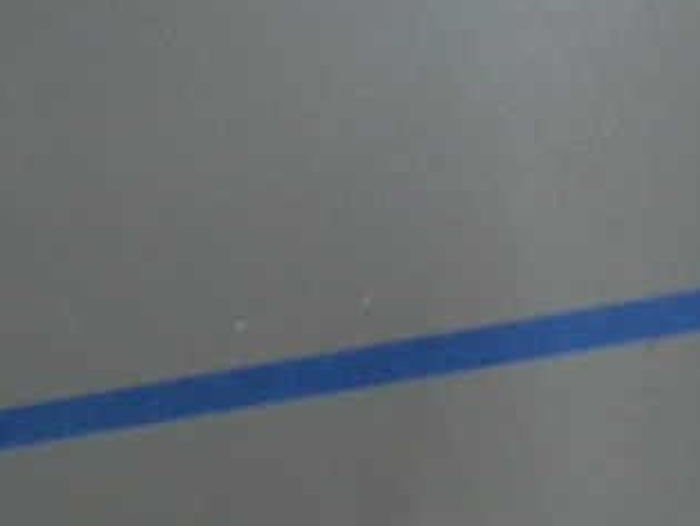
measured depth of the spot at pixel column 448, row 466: 25.3 centimeters
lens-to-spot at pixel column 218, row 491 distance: 25.3 centimeters
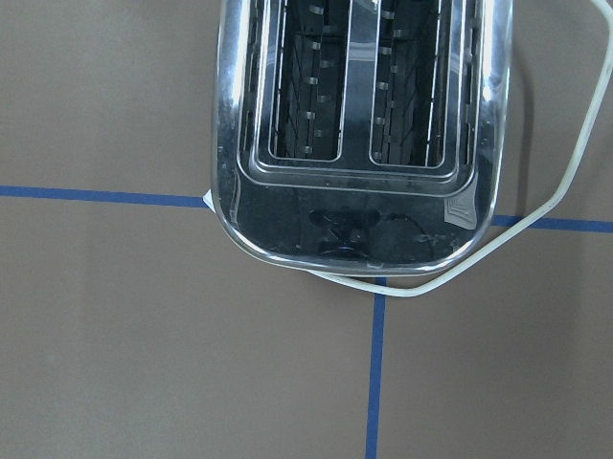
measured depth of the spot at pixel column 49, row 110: 42.9 centimeters
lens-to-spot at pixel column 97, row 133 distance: 42.5 centimeters
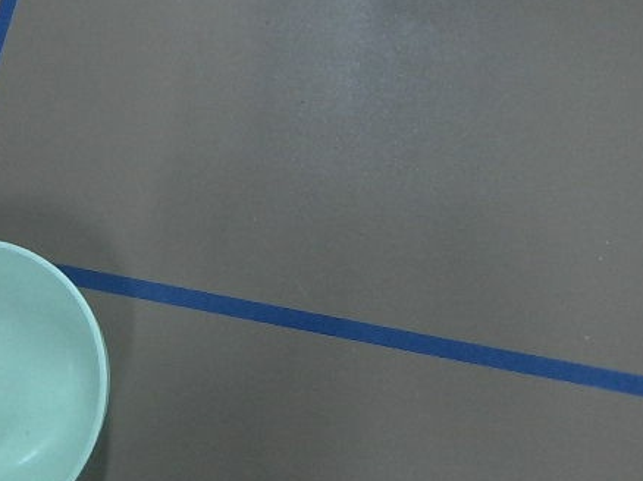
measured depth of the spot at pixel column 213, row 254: 36.2 centimeters
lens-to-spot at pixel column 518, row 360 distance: 35.9 centimeters
